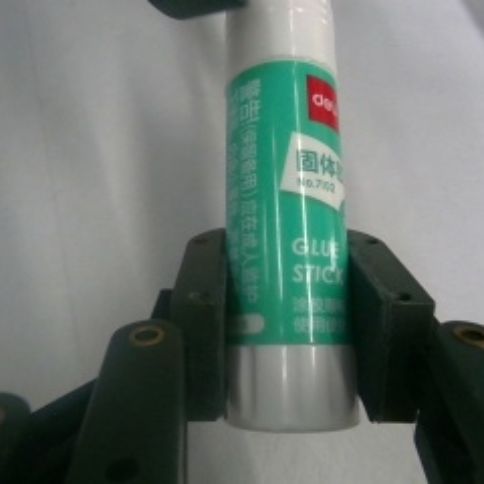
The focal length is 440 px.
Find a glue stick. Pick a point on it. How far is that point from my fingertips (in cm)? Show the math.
Where the fingertips would meet: at (277, 267), depth ≈ 11.2 cm
Glue stick: at (289, 351), depth ≈ 6.7 cm
Forward = object depth - fingertip depth = 6.7 - 11.2 = -4.5 cm
Right of the fingertips ≈ -0.2 cm
Down from the fingertips ≈ 1.0 cm
Straight-line distance = √(forward² + right² + down²) = √((-4.5)² + (-0.2)² + 1.0²) = 4.6 cm
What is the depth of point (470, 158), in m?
0.189
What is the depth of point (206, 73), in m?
0.164
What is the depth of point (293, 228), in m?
0.072
